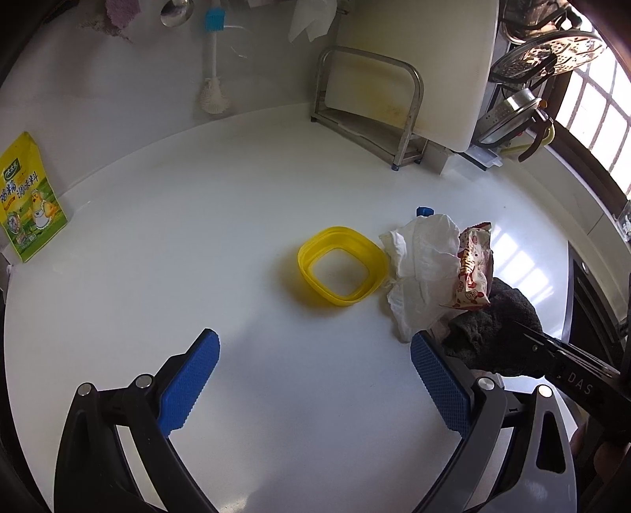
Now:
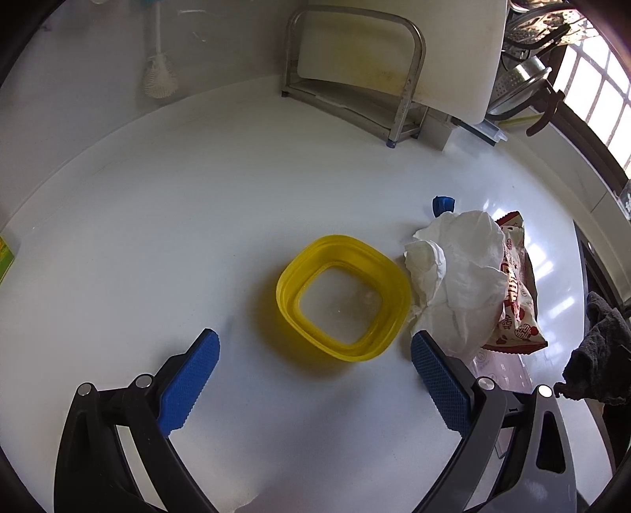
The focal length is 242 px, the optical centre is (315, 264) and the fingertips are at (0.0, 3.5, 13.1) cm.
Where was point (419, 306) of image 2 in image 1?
[394, 278]
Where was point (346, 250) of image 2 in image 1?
[347, 238]
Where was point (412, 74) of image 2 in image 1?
[412, 111]
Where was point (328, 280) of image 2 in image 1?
[333, 256]
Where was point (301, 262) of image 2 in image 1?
[314, 242]
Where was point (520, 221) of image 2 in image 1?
[489, 228]
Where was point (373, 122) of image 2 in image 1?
[382, 149]
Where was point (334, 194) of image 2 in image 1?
[344, 202]
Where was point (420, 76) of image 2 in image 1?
[419, 112]
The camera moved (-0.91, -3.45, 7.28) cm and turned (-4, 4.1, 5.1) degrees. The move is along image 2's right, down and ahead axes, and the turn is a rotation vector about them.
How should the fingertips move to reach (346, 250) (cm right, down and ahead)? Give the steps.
Match in image 1: (347, 238)
Lens distortion: small
Corrected for the turn = (347, 238) rotated by (4, -4.1, -5.1) degrees = (327, 219)
Shift in y = 219 - 250 = -31 px
Pixels from centre = 219 - 264 = -45 px
Depth = (focal length × move down - pixels from centre × move ahead) / shift = (242 × (-3.45) - (-45) × 7.28) / (-31) = (-834.9 - (-327.6)) / (-31) = -507.3 / (-31) = 16.4 cm
Right of the camera = (x - centre x) × depth / focal length = (346 - 315) × 16.4 / 242 = 2.1 cm
Down from the camera = (y - centre y) × depth / focal length = (250 - 264) × 16.4 / 242 = -0.9 cm
Offset = (right, down, depth) - fingertips = (2.1, -0.9, 16.4) - (0.0, 3.5, 13.1) = (2.1, -4.4, 3.3) cm
If I closed now, would that point be between the fingertips? no
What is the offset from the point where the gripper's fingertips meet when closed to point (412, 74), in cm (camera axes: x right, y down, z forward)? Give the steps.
Match in image 1: (412, 111)
Lens distortion: too large to triangulate
Estimated depth ≈ 18.3 cm
Right of the camera ≈ 10.3 cm
Down from the camera ≈ -20.1 cm
Offset = (right, down, depth) - fingertips = (10.3, -20.1, 18.3) - (0.0, 3.5, 13.1) = (10.3, -23.6, 5.2) cm
If I closed now, would that point be between the fingertips? no
